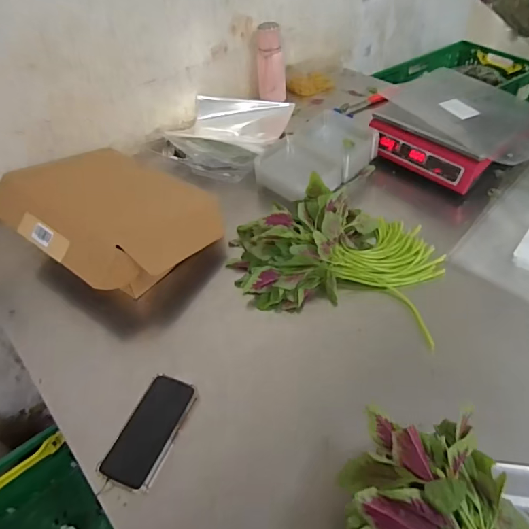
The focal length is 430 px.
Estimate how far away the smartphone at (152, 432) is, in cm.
63.5
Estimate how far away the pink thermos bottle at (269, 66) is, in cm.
125.3
